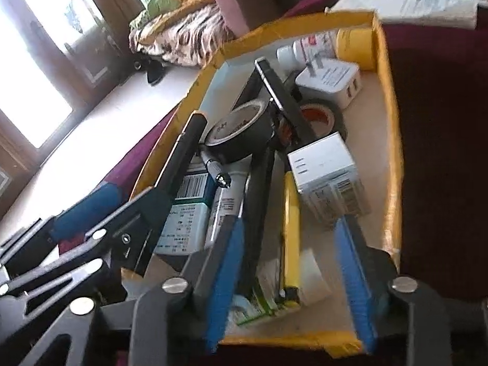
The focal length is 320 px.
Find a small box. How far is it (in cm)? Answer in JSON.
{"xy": [324, 171], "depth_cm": 17.6}
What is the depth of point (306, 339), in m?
0.12
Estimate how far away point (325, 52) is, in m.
0.29
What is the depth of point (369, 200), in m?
0.21
